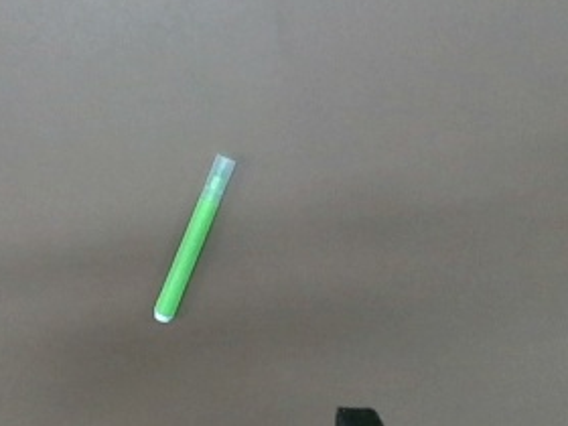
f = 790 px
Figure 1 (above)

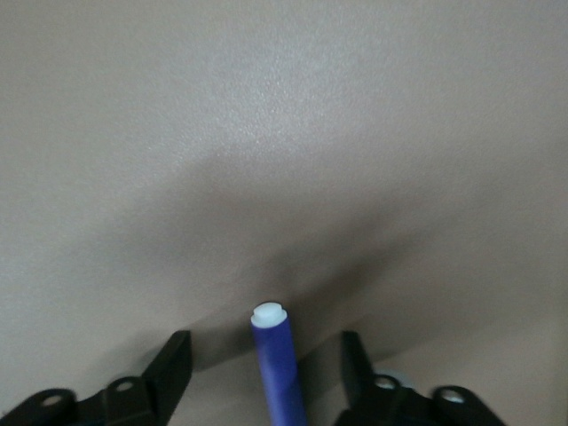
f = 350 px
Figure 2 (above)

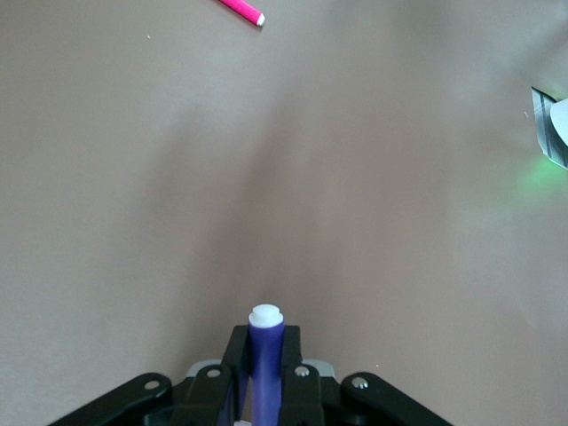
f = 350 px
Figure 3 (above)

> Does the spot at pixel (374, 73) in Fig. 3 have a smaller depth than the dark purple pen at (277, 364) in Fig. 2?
no
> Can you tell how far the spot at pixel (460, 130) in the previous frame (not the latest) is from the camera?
0.138 m
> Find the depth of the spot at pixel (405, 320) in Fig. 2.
0.148 m
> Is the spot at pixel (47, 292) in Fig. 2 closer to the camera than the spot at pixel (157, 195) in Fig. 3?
yes
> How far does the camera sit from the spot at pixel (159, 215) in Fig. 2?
0.140 m
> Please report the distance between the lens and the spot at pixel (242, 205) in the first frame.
0.588 m
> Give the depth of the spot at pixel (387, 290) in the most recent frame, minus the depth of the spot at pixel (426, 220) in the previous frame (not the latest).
0.225 m
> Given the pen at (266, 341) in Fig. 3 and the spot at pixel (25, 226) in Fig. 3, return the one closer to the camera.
the pen at (266, 341) in Fig. 3
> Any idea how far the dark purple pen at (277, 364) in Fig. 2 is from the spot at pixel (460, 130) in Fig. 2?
0.120 m
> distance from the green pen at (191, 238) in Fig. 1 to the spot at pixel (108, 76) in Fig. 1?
0.134 m
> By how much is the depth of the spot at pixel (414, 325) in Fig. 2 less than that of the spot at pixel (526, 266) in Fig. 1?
0.477 m
